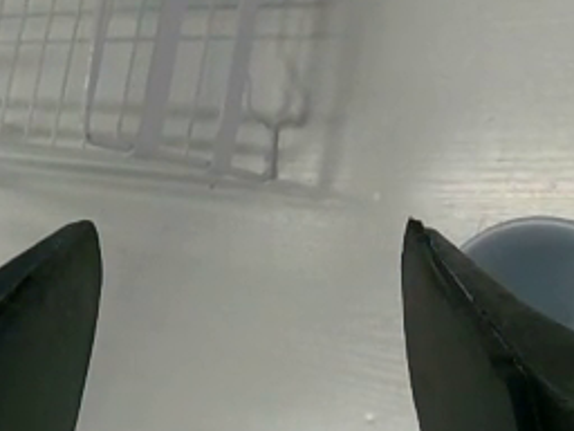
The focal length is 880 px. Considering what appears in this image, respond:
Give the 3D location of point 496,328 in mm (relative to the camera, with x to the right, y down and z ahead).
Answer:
(23, 12, 98)

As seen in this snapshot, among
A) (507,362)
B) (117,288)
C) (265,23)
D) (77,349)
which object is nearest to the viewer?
(507,362)

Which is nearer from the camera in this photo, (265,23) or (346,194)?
(346,194)

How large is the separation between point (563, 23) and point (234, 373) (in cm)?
24.7

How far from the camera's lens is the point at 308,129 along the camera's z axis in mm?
471

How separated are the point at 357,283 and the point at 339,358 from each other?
3.8cm

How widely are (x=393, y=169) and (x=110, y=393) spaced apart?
22.3 centimetres

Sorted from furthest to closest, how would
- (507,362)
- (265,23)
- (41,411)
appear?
(265,23) → (41,411) → (507,362)

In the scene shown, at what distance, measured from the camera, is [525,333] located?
0.10 meters

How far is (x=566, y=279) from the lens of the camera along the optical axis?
1.085 feet

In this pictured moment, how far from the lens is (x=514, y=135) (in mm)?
406

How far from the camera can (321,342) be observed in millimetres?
453

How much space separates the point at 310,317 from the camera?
1.503 feet

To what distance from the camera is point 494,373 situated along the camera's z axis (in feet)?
0.28

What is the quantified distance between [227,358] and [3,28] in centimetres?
31.4

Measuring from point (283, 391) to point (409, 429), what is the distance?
7.2 centimetres

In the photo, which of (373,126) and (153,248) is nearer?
(373,126)

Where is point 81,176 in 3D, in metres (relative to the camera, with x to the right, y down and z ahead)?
(-0.133, -0.026, 0.569)

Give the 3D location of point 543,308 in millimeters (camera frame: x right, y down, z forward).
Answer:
(101, 36, 352)

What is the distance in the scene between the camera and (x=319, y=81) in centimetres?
47.1

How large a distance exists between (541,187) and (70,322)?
0.30 m

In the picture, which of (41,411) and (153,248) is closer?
(41,411)

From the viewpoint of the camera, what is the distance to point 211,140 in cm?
50.9
